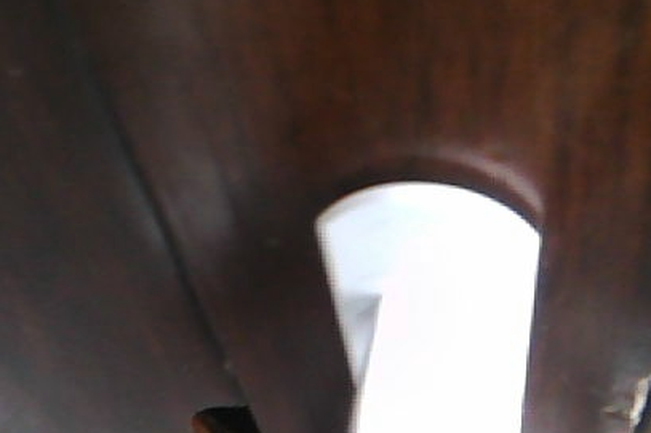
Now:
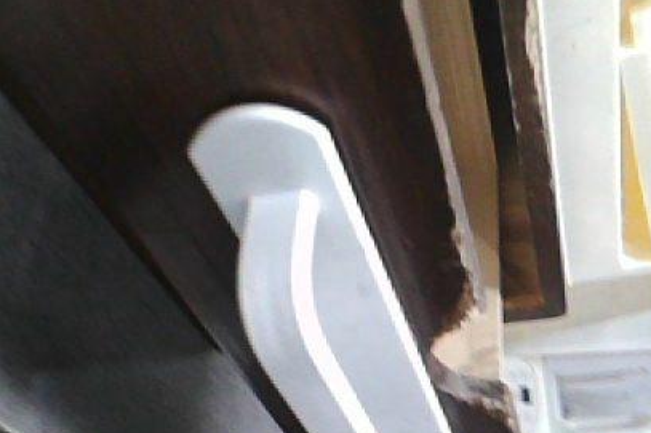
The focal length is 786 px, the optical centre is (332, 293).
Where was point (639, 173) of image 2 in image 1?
out of view
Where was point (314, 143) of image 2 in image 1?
moved
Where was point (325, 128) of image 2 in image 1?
moved
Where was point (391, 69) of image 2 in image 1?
moved
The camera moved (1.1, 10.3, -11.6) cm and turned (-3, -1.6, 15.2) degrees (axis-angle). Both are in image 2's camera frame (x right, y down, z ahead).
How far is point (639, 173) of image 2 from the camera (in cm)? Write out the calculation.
Same point in image 1: out of view, so can't triangulate
Estimated depth ≈ 34.4 cm
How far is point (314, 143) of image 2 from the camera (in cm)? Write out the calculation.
Same point in image 1: it moved, so can't triangulate
Estimated depth ≈ 14.7 cm
